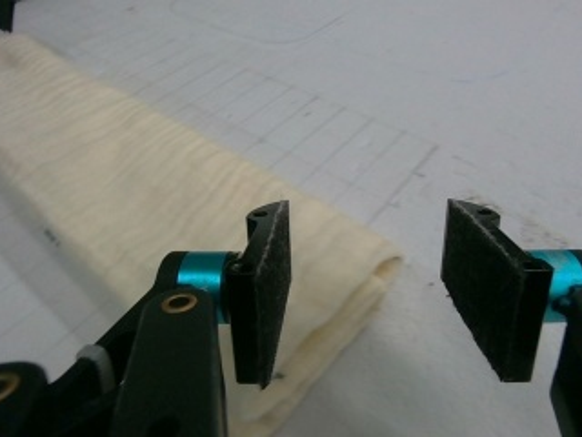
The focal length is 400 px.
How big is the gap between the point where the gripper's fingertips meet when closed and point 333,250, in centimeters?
1.8

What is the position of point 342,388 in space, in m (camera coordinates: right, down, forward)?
(0.017, 0.054, 0.123)

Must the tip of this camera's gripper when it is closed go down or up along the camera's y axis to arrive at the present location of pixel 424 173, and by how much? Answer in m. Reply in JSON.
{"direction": "up", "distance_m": 0.027}

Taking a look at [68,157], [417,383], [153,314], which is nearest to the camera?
[153,314]

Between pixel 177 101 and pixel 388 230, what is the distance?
0.154m

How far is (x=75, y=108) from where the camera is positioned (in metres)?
0.213

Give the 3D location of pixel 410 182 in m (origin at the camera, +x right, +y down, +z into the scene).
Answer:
(0.055, -0.016, 0.179)

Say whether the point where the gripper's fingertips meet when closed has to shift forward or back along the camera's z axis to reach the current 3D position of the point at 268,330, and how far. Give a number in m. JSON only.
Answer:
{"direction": "back", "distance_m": 0.034}

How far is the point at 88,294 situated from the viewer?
0.158 metres

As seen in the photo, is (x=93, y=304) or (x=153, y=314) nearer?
(x=153, y=314)

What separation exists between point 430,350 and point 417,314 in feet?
0.044

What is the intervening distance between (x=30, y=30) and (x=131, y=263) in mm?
291

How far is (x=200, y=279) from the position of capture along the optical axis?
0.254ft

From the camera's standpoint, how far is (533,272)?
65mm

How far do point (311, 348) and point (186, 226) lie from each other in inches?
2.58

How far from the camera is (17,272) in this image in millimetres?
169

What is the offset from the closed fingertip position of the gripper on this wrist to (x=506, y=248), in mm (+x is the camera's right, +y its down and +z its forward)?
(22, -1, -38)

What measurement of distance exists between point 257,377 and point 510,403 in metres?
0.087

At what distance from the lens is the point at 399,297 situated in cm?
14.1

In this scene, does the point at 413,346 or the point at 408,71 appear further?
the point at 408,71

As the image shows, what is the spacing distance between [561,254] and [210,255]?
71mm

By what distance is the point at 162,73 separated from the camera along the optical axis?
0.875 feet

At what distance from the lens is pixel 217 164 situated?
172 millimetres

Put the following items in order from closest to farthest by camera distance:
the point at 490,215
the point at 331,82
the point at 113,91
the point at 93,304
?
1. the point at 490,215
2. the point at 93,304
3. the point at 113,91
4. the point at 331,82

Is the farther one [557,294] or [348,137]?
[348,137]

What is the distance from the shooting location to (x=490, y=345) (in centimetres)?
7.7

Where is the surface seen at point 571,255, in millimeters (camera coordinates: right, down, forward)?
(56, 8, 74)
